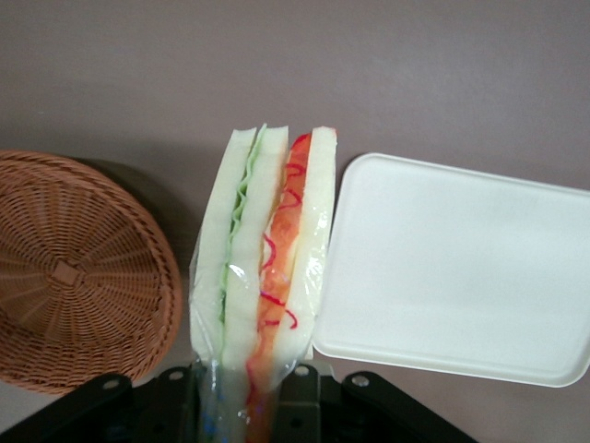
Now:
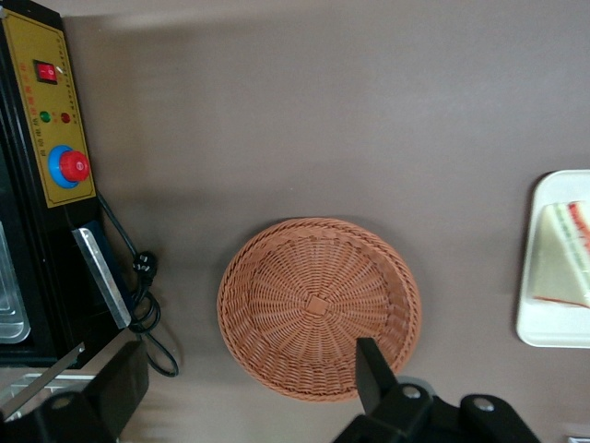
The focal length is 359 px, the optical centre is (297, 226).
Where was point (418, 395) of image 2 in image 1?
on the gripper
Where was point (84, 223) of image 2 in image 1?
out of view
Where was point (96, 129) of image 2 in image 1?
out of view
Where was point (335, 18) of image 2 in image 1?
out of view
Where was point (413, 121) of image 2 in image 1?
[205, 51]
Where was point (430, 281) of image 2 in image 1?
hidden
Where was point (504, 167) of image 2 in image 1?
hidden
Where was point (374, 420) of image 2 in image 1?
on the gripper
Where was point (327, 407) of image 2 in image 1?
hidden
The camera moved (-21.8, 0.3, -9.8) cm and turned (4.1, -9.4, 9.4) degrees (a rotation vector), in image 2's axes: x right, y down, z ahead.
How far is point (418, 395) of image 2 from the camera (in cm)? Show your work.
In image 1: it moves with the camera, so can't triangulate
Depth by eye ≈ 10.3 cm
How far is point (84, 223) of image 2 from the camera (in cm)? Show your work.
In image 1: out of view, so can't triangulate
Depth by eye ≈ 51.4 cm
